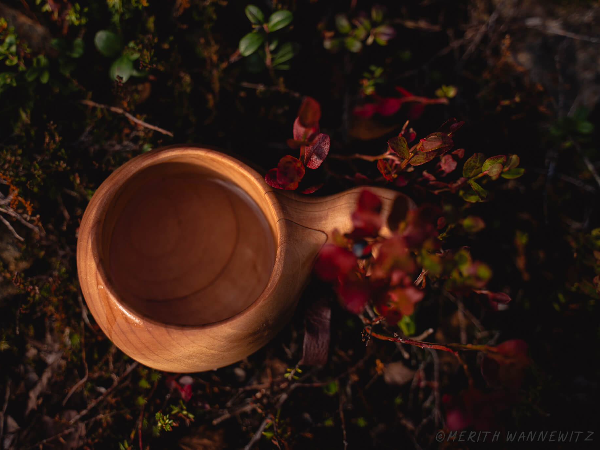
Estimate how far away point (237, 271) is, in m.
0.254
